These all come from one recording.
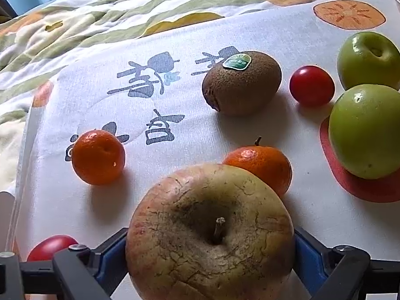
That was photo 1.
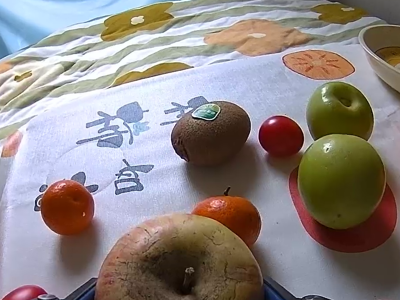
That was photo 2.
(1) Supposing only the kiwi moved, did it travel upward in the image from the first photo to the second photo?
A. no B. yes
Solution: A.
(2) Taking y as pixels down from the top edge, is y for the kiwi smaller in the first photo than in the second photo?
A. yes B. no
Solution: A.
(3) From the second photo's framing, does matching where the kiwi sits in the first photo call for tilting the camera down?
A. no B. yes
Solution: B.
